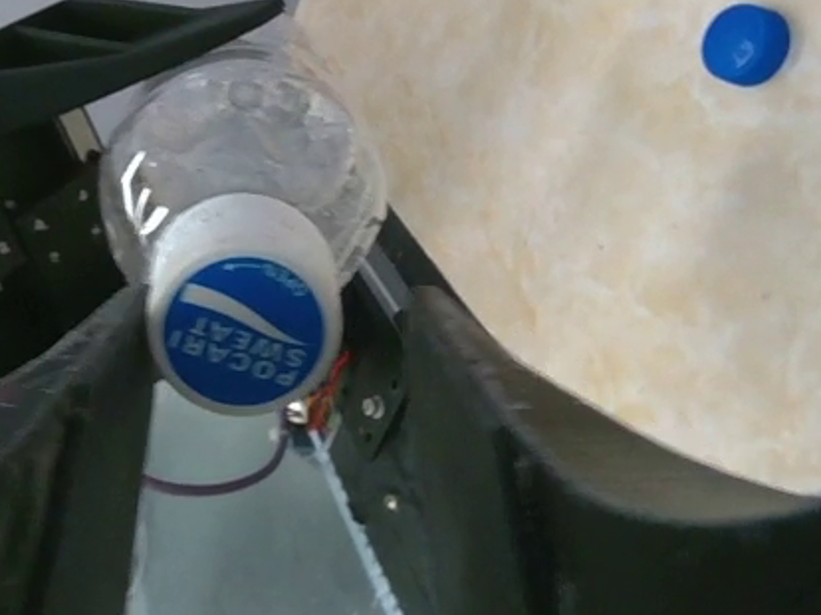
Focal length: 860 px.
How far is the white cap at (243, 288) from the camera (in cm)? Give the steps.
True size ≈ 3.4 cm
Edges: (243, 195), (243, 413)
Size in the image = 413 − 195 = 218 px
Depth = focal length × true size ÷ size in the image = 860 × 3.4 ÷ 218 = 13.4 cm
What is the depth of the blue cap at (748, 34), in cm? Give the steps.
True size ≈ 2.9 cm
Edges: (736, 84), (755, 7)
Size in the image = √((755 − 736)² + (84 − 7)²) = 79 px
Depth = focal length × true size ÷ size in the image = 860 × 2.9 ÷ 79 = 31.6 cm
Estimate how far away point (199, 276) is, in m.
0.127
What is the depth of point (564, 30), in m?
0.424
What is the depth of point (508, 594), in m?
0.079
